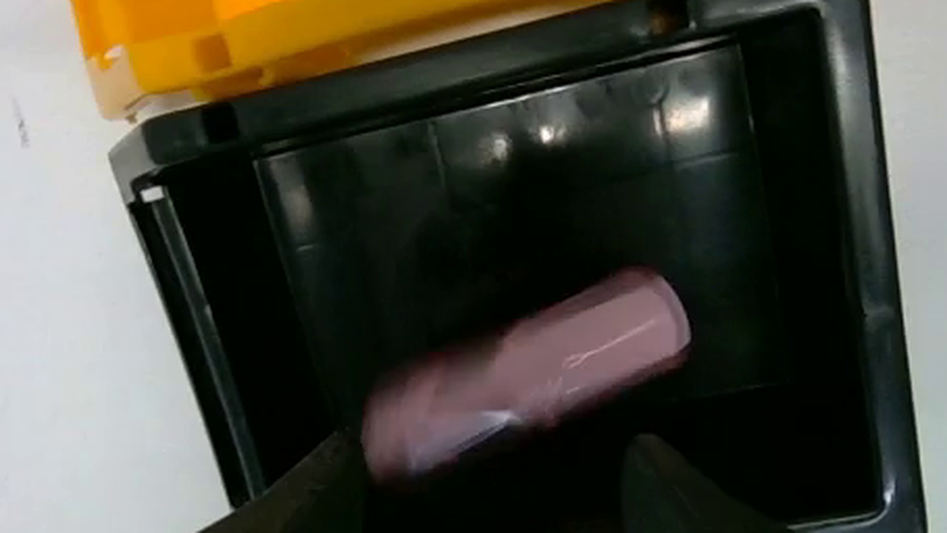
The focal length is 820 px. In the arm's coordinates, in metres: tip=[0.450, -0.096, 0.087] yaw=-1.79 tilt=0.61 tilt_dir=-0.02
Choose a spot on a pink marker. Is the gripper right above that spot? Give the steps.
Pink marker: at (617, 334)
Where the gripper would land: (538, 328)
Error right in the picture ~ 0.022 m
Error up in the picture ~ 0.000 m
Picture right, in the arm's axes = (cos(yaw), sin(yaw)) = (cos(-1.79), sin(-1.79)) = (-0.217, -0.976)
Picture up, in the arm's axes = (-sin(yaw), cos(yaw)) = (0.976, -0.217)
Move = error right * picture right + error up * picture up = 0.022 * (-0.217, -0.976) + 0.000 * (0.976, -0.217) = (-0.005, -0.021) m
New position = tip + move = (0.450, -0.096) + (-0.005, -0.021) = (0.445, -0.117) m
Length of the move = sqrt((-0.005)**2 + (-0.021)**2) = 0.022 m
Lined up (within 0.02 m)? 0.022 >= 0.02, so no
